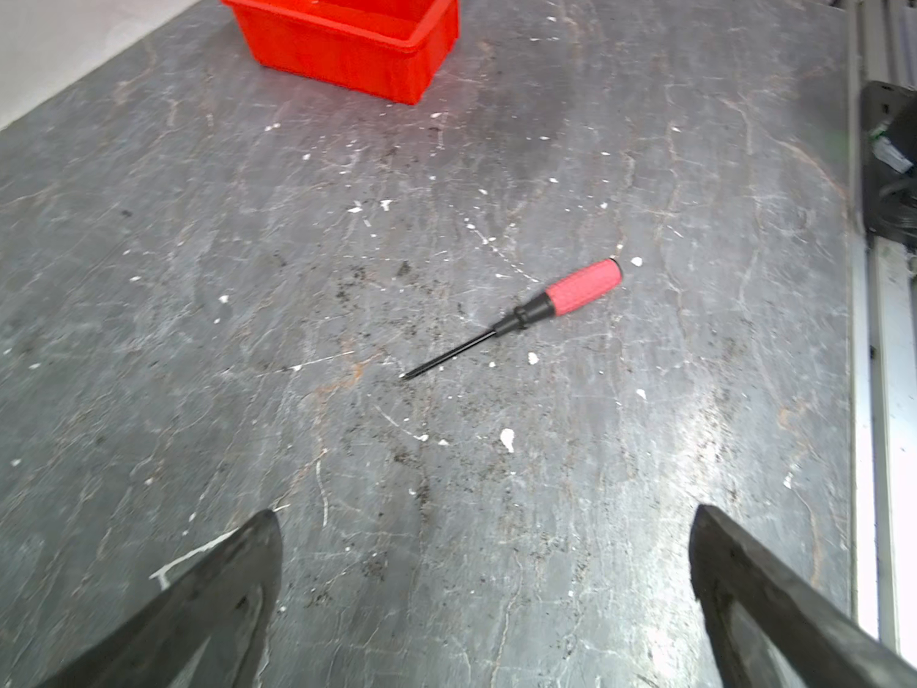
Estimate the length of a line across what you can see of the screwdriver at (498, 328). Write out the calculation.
Physical size ≈ 16.6 cm
Edge pixels: (402, 377), (619, 268)
Size in the image = √((619 − 402)² + (377 − 268)²) = 243 px
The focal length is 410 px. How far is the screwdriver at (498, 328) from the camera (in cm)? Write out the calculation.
Distance from the camera = focal length × physical size ÷ size in the image = 410 × 16.6 ÷ 243 = 28.0 cm
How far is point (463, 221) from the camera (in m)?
0.333
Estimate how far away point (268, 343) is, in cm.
27.8
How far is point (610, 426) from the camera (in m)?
0.254
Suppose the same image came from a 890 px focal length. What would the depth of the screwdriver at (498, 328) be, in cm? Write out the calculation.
Distance from the camera = focal length × physical size ÷ size in the image = 890 × 16.6 ÷ 243 = 60.8 cm
